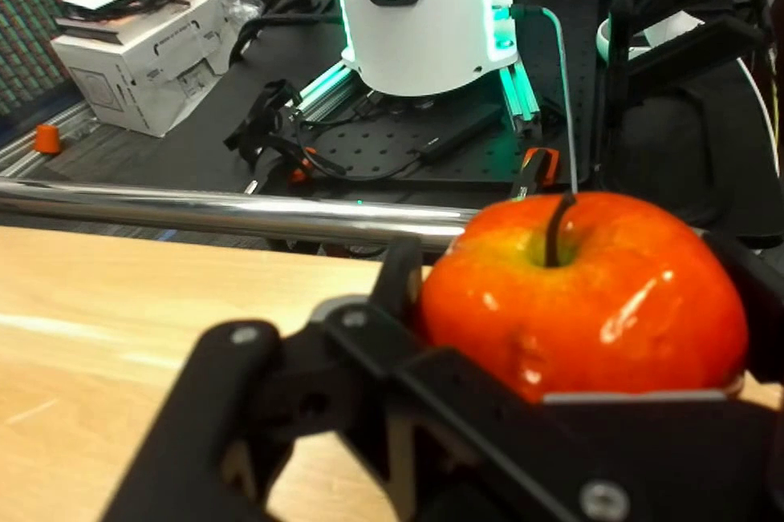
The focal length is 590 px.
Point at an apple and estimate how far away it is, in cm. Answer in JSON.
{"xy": [586, 297], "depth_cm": 12.2}
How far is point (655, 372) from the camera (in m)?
0.12
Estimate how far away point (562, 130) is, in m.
0.56
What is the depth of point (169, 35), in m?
2.03
